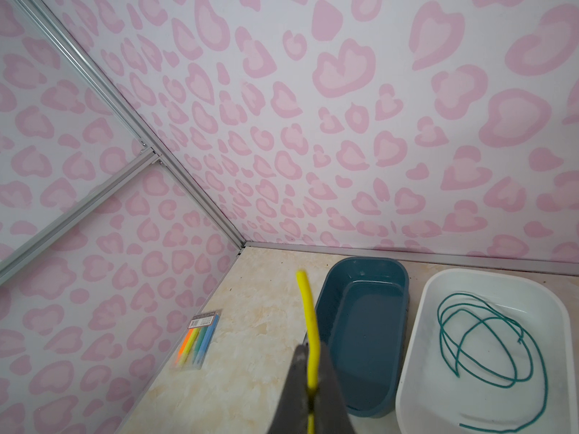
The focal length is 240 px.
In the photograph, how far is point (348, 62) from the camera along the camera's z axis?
13.56 inches

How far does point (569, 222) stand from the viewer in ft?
1.061

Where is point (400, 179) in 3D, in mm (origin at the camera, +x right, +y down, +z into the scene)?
(201, -63, 423)

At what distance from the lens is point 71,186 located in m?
0.629

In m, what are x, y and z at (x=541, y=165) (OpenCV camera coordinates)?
(0.338, -0.064, 0.299)

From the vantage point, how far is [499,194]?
0.350 metres

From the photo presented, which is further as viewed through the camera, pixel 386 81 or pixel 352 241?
pixel 352 241

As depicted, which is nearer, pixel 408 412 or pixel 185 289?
pixel 408 412

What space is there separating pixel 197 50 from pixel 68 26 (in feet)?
1.215

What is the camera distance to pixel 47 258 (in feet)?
1.970

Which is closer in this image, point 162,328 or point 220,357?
point 220,357

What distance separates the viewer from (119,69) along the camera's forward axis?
0.614 meters

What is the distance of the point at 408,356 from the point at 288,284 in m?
0.359

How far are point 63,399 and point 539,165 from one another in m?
1.033

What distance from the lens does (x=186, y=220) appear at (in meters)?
0.822

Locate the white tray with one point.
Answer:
(410, 361)

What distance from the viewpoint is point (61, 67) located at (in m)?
0.617

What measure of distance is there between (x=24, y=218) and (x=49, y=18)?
414 mm
